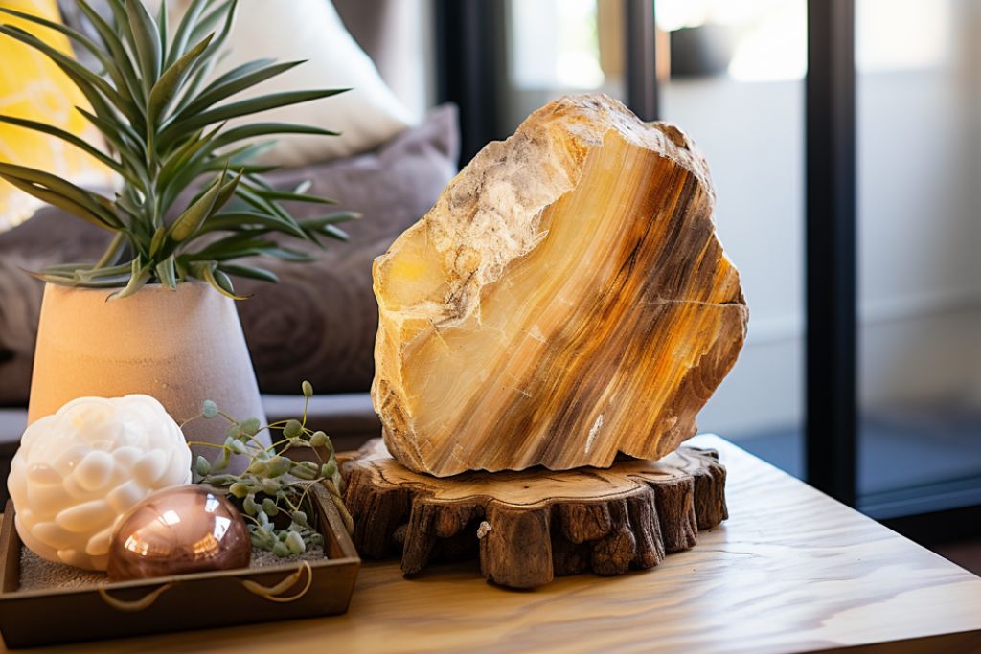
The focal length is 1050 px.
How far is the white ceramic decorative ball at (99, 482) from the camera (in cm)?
77.1
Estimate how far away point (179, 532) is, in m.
0.735
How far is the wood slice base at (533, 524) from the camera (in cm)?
83.1
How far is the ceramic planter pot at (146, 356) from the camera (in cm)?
94.9
